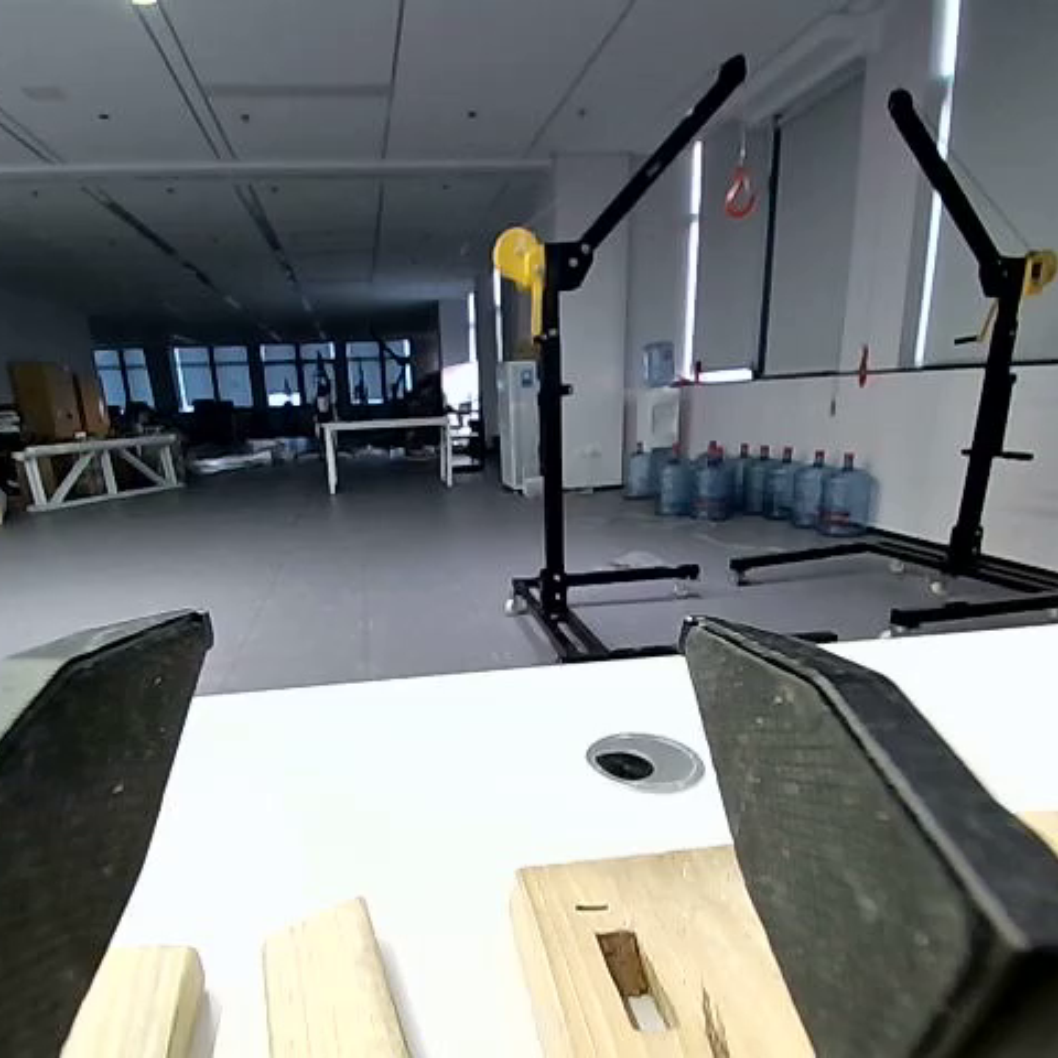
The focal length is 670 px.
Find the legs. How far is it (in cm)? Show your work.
Pixel: (342, 979)
Endpoints: (268, 1011), (386, 976)
Size in the image = sqrt((386 - 268)^2 + (1011 - 976)^2) = 123 px
Physical size: about 3.5 cm
Depth = focal length * physical size / size in the image = 670 * 3.5 / 123 = 19.1 cm
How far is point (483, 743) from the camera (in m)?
0.38
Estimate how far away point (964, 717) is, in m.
0.38
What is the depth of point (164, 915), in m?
0.27
